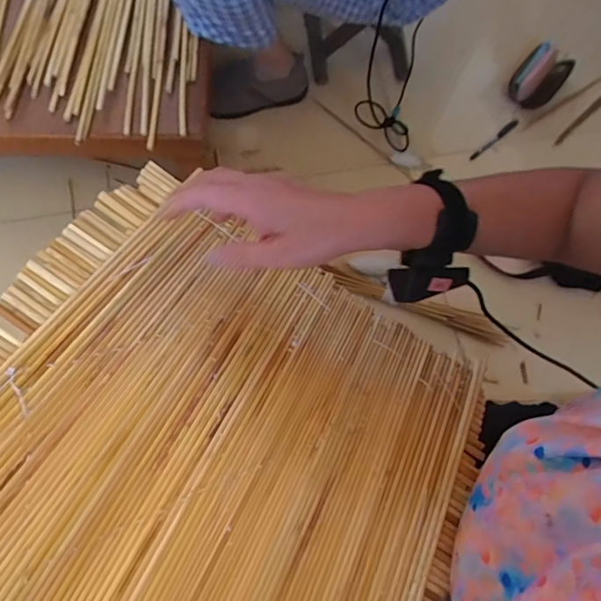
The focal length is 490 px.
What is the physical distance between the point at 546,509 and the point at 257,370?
227mm

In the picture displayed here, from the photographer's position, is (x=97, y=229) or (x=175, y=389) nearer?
(x=175, y=389)

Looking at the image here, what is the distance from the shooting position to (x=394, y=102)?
1259mm

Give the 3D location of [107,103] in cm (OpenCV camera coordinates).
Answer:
(-28.4, -29.0, 72.6)

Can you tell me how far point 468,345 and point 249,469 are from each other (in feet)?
2.080

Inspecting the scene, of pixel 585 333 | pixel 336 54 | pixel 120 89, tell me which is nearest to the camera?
pixel 120 89

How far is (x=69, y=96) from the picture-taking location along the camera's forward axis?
725 millimetres

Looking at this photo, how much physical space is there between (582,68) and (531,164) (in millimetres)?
227

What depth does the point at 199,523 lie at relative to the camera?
0.335 metres

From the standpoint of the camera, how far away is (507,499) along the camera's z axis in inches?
13.70

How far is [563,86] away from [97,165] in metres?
1.003

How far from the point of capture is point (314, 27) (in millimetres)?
1007

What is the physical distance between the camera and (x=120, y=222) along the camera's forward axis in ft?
1.399

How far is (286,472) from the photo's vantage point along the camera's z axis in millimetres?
379

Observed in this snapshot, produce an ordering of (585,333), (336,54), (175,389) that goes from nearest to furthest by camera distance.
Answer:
1. (175,389)
2. (585,333)
3. (336,54)

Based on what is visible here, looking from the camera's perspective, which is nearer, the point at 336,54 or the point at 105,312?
the point at 105,312

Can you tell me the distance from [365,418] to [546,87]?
0.987 m

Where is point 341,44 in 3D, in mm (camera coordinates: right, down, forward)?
(89, -555, 1070)

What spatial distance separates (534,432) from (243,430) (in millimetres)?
213

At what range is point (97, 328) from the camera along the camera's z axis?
1.183 ft

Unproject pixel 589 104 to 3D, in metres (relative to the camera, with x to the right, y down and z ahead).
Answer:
(0.652, -0.444, 1.115)

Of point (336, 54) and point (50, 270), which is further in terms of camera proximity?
point (336, 54)

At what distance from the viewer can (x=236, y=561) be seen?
0.335 m
